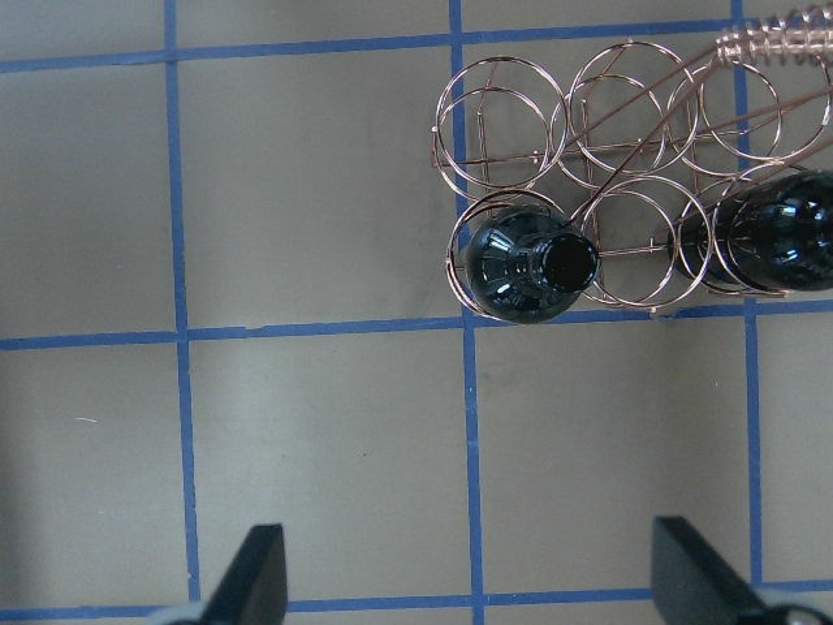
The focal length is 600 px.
how far the coiled handle from gripper fingers
(Unit: centimetres) Digits only.
Answer: 18.4
